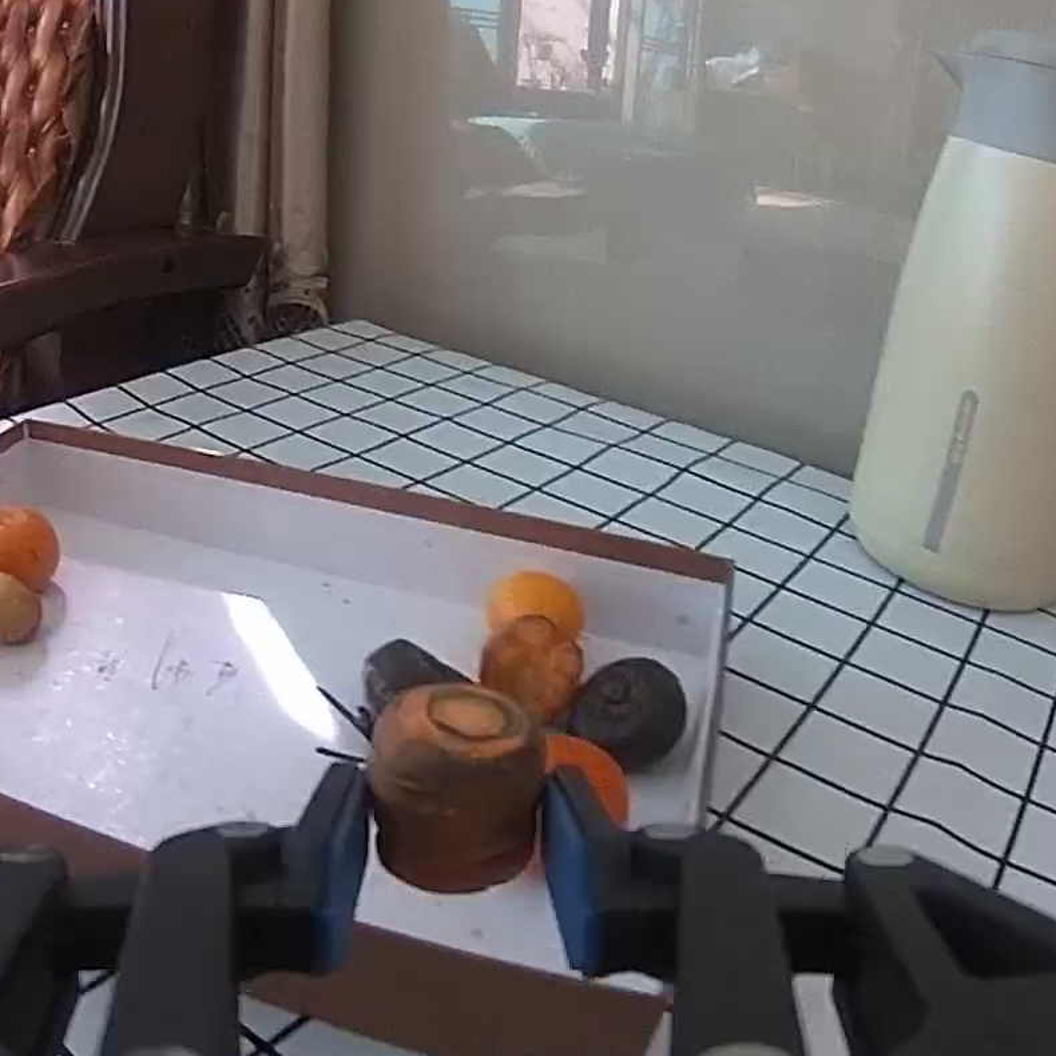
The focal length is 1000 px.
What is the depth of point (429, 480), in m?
0.530
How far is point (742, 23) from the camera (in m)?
0.544
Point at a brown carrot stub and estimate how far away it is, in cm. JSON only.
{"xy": [456, 782], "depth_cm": 13.2}
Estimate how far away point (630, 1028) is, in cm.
20.3
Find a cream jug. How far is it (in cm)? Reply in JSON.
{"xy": [1004, 341], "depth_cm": 39.0}
